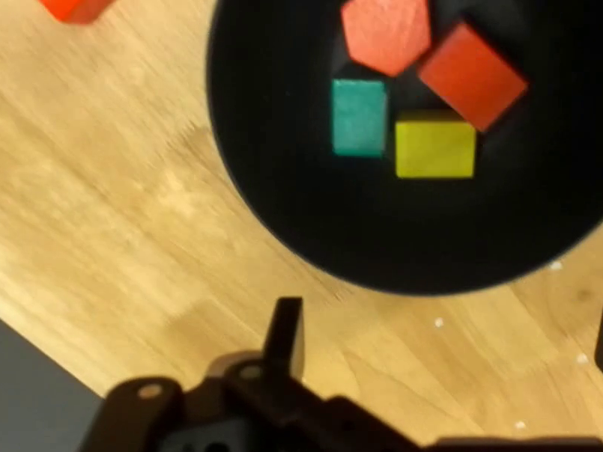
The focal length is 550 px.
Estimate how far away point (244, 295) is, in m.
0.348
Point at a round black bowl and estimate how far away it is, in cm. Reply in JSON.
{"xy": [430, 233], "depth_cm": 27.7}
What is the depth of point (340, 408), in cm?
9.5
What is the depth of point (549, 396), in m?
0.362
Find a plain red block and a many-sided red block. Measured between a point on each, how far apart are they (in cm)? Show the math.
Plain red block: at (473, 76), depth ≈ 22.1 cm
Many-sided red block: at (387, 33), depth ≈ 22.6 cm
Offset in the image plane ≈ 4.0 cm
Depth offset = 22.6 - 22.1 = 0.5 cm
Straight-line distance = sqrt(offset in the image plane^2 + depth offset^2) = sqrt(4.0^2 + 0.5^2) = 4.0 cm
